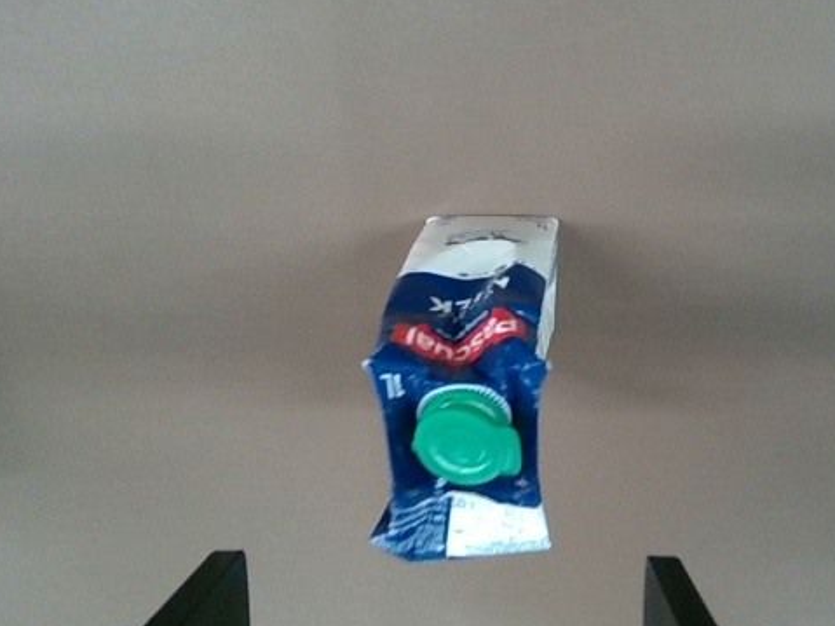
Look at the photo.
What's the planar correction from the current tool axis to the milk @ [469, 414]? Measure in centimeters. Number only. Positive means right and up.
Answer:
+0.3, +2.8
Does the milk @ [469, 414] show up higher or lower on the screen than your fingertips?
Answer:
higher
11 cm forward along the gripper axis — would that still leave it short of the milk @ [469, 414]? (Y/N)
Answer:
N
